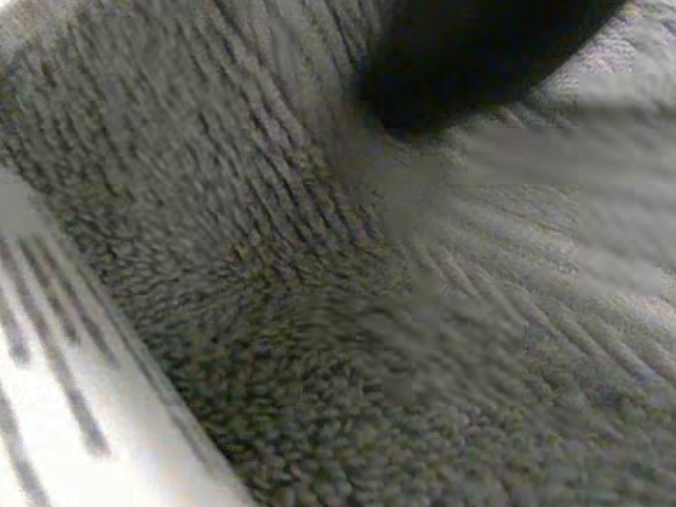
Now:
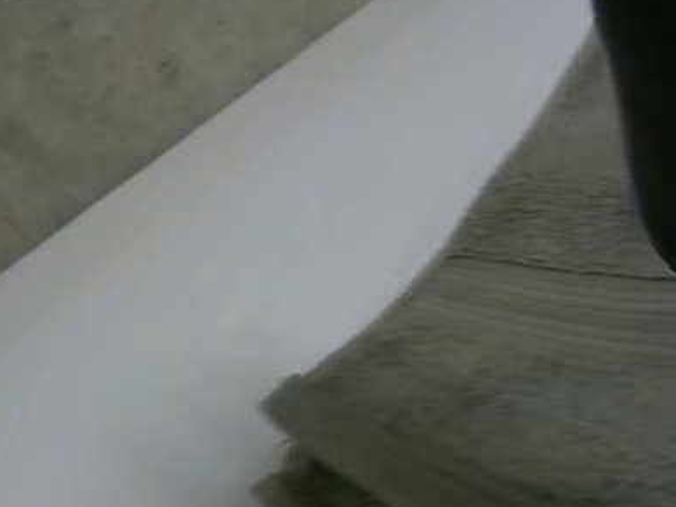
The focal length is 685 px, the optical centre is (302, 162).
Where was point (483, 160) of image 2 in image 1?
out of view
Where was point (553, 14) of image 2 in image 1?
out of view
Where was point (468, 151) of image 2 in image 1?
out of view
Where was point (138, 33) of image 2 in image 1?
out of view
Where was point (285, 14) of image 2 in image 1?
out of view
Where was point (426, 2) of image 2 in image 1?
out of view
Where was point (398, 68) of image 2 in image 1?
out of view
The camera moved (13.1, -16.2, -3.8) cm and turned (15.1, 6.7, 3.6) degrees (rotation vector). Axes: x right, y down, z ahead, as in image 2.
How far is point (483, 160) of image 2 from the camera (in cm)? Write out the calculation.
In image 1: out of view, so can't triangulate
Depth by eye ≈ 49.2 cm
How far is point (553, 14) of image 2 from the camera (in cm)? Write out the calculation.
In image 1: out of view, so can't triangulate
Depth by eye ≈ 68.4 cm
